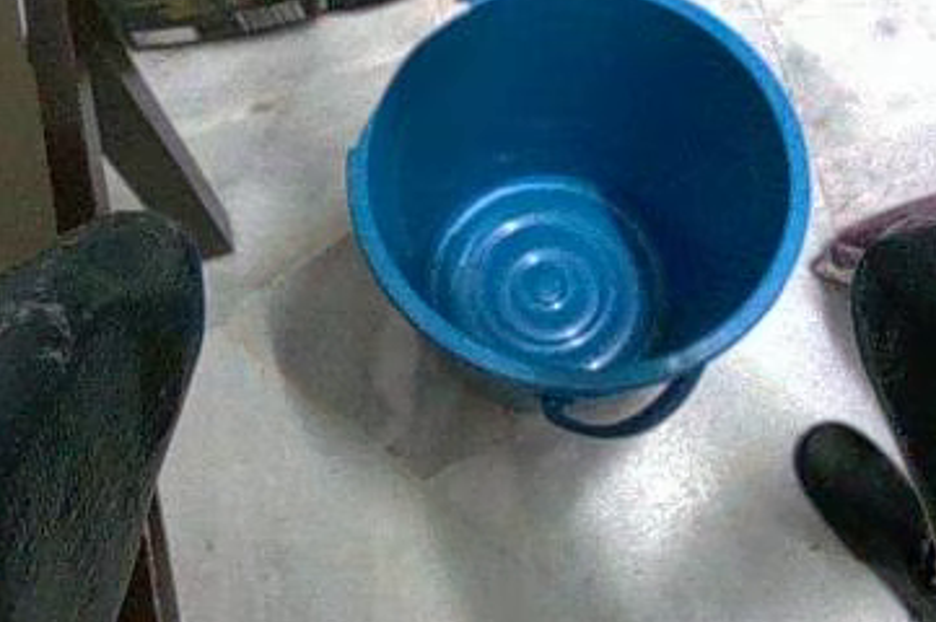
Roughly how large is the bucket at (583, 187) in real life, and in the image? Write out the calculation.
Physical span ≈ 26.3 cm
Endpoints: (403, 67), (766, 308)
Apparent span = √((766 - 403)² + (308 - 67)²) = 436 px
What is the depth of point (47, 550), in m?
0.069
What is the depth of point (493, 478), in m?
0.772
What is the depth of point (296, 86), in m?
0.893
